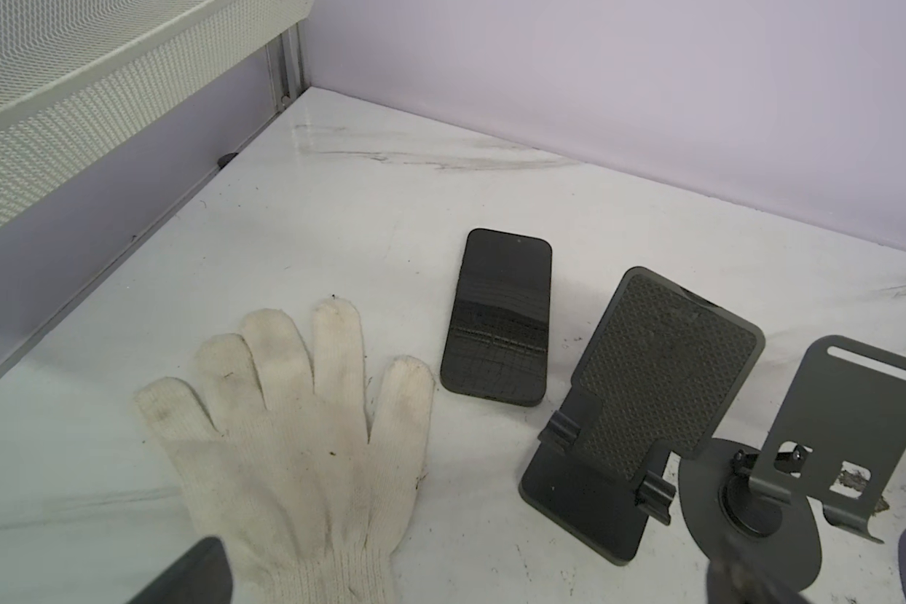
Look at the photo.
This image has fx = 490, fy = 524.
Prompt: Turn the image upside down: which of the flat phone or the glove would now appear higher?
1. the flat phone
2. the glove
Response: 2. the glove

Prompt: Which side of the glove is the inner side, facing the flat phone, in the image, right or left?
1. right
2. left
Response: 1. right

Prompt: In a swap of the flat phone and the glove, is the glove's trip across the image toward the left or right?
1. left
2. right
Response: 2. right

